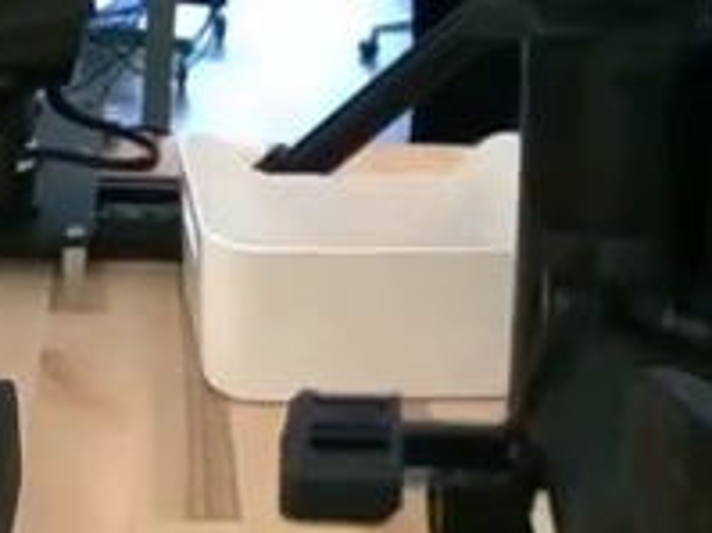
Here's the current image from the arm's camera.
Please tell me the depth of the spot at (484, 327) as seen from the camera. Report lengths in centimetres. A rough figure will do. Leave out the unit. 54
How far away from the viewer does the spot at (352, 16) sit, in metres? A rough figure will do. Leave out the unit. 3.76
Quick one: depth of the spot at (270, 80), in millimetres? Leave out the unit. 3171
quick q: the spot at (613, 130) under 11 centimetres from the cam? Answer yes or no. no
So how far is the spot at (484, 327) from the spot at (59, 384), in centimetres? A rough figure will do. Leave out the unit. 20
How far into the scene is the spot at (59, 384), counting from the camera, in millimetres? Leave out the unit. 526
